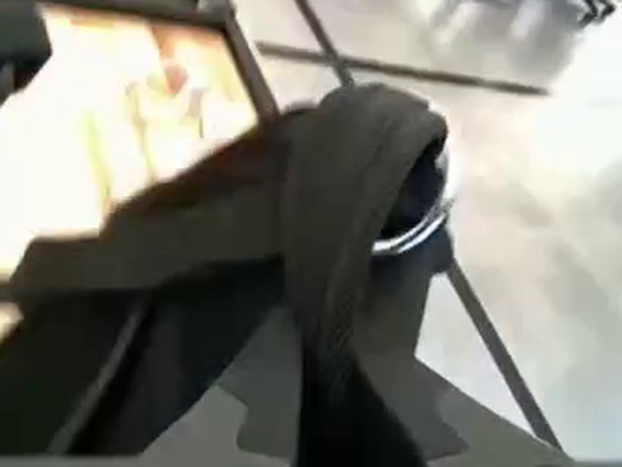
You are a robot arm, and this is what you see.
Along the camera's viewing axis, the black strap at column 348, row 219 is 0.09m out.
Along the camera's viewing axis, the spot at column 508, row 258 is 2.26m out.
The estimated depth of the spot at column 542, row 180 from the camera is 2.73m.
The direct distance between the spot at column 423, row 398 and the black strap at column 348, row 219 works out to 0.03m.
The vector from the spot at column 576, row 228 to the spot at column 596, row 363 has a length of 0.67m.
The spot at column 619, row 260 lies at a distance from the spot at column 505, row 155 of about 0.64m.
